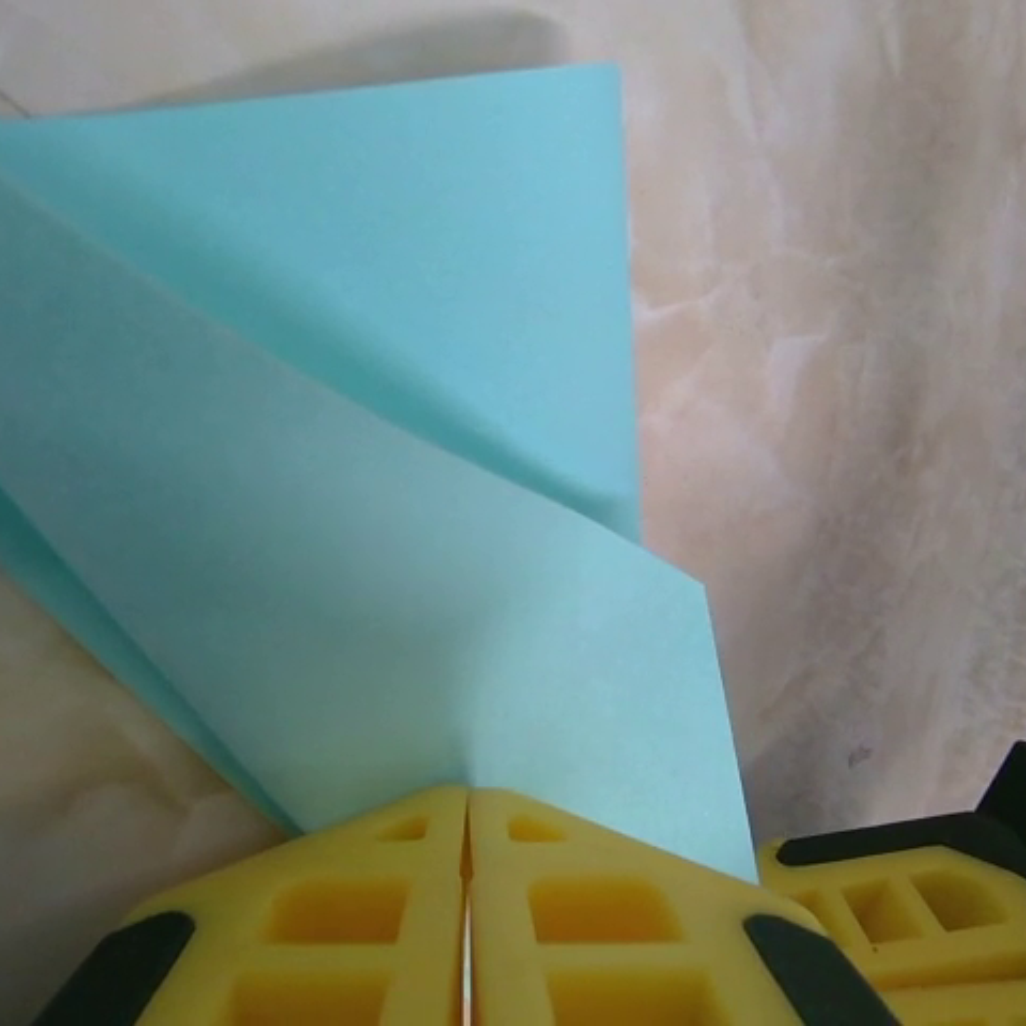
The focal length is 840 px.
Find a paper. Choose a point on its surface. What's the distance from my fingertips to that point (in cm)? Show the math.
Where the fingertips would meet: pixel (470, 827), depth ≈ 9.4 cm
Paper: pixel (270, 486), depth ≈ 6.7 cm
Forward = object depth - fingertip depth = 6.7 - 9.4 = -2.7 cm
Right of the fingertips ≈ -1.6 cm
Down from the fingertips ≈ -3.7 cm
Total distance = √(forward² + right² + down²) = √((-2.7)² + (-1.6)² + (-3.7)²) = 4.9 cm
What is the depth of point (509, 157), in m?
0.082
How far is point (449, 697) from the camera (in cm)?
8.4
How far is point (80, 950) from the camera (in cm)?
7.0
